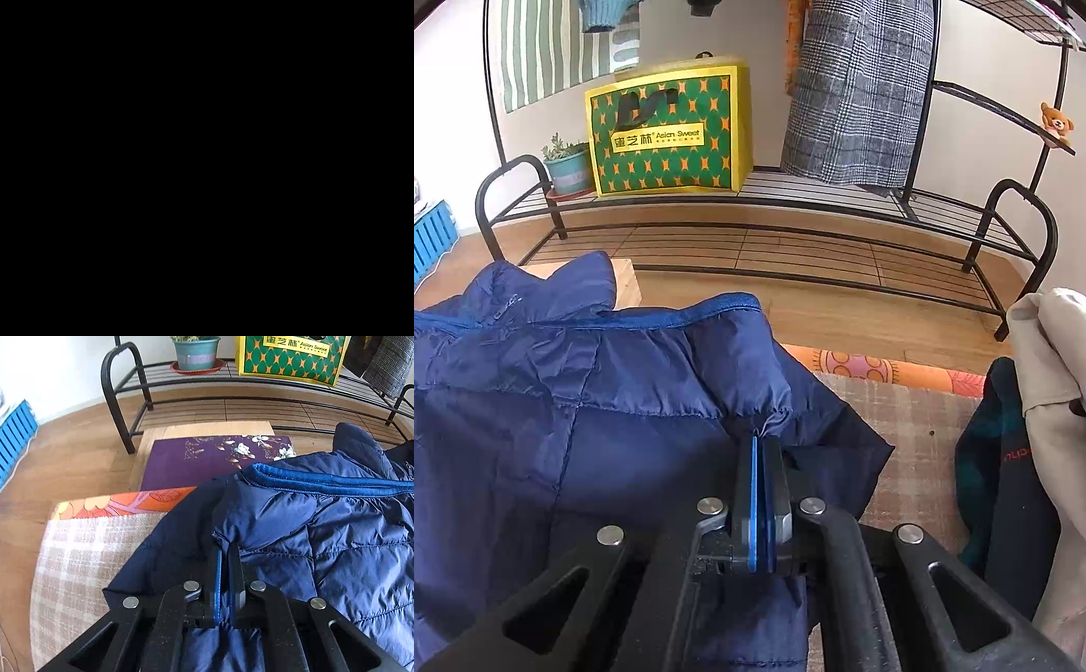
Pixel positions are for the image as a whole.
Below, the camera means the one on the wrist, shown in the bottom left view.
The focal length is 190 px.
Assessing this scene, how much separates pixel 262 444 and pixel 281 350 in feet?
1.012

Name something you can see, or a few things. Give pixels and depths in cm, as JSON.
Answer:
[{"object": "wooden floor", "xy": [71, 464], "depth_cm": 68.9}, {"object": "checked beige cloth", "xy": [90, 551], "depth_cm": 16.8}, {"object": "orange patterned sheet", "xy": [122, 504], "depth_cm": 19.6}, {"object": "navy puffer jacket", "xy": [364, 551], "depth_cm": 11.5}]

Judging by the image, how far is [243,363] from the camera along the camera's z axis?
438mm

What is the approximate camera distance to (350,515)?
132 mm

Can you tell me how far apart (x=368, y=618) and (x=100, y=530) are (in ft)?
0.835

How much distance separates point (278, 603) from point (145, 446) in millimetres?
528

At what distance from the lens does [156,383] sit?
0.492 meters

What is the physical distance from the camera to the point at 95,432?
2.600 feet

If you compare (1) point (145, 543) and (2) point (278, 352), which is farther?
(2) point (278, 352)

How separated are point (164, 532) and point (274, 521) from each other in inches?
3.31

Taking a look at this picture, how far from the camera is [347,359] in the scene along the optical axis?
475mm

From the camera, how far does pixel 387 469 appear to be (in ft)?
0.446

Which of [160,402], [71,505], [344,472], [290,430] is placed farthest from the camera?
[160,402]

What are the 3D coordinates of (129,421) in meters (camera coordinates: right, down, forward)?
(-0.366, -0.377, 0.789)

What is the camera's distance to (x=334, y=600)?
0.102m

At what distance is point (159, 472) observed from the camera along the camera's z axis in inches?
14.20

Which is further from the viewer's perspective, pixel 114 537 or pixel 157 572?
pixel 114 537

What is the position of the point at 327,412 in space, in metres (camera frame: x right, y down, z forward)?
(0.591, -0.460, 0.748)
